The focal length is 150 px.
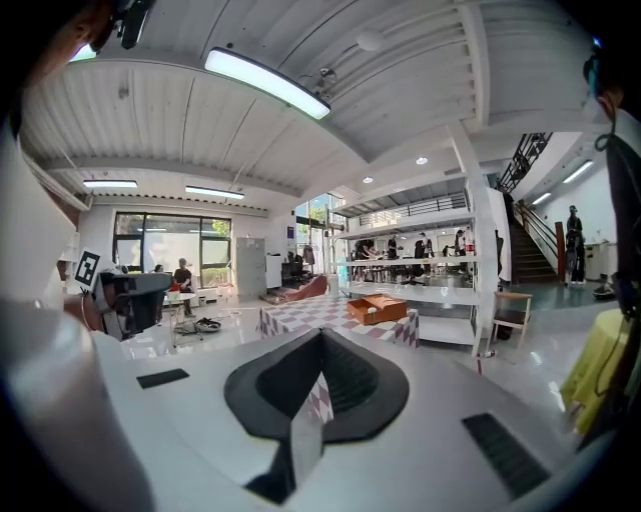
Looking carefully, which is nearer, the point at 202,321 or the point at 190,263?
the point at 202,321

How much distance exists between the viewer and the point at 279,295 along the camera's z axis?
406.4cm

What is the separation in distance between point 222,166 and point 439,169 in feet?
26.602

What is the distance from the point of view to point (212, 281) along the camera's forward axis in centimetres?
403.4

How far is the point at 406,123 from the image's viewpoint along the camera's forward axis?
1570 millimetres

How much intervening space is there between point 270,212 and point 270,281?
93.26 inches

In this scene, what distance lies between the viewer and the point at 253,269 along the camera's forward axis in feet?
14.268

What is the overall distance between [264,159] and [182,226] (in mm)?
3339

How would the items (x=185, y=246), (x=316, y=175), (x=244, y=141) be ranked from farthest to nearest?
(x=185, y=246) → (x=316, y=175) → (x=244, y=141)

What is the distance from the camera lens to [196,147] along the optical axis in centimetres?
166.7

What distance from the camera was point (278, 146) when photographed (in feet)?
6.810

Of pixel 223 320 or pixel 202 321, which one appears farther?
pixel 223 320

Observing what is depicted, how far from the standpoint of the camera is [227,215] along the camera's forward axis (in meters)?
4.367

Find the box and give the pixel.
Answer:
(377, 308)

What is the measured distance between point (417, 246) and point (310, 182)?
9.415 ft

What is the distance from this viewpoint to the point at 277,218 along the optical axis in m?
5.395

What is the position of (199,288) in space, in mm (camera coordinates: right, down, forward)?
(-3646, 1036, 3706)

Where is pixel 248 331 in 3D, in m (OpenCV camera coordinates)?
(-1.211, 1.281, 2.179)
